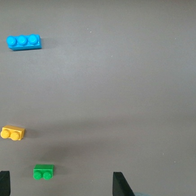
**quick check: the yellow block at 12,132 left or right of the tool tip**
left

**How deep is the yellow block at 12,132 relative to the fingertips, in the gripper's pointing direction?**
around 15 in

